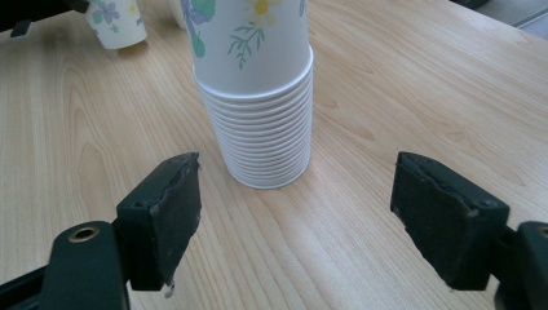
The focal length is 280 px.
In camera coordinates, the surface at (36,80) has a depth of 33.6 cm.
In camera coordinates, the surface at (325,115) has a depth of 26.3 cm.
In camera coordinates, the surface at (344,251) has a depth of 18.7 cm.
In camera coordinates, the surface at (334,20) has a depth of 36.6 cm.
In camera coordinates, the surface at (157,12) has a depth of 41.9 cm.
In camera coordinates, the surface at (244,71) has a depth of 13.6 cm.
